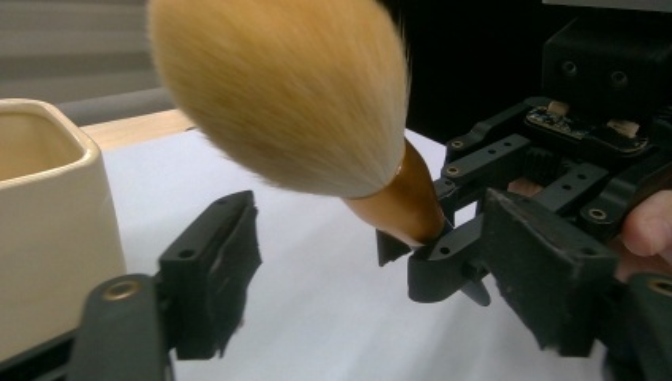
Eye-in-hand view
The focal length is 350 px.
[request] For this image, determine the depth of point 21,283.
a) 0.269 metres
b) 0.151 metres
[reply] b
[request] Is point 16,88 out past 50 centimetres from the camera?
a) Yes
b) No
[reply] a
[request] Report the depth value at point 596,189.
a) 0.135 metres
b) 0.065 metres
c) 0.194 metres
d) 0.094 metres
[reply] a
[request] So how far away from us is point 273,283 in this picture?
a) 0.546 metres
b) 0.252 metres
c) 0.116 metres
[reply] b
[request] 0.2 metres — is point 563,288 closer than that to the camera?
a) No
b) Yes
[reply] b
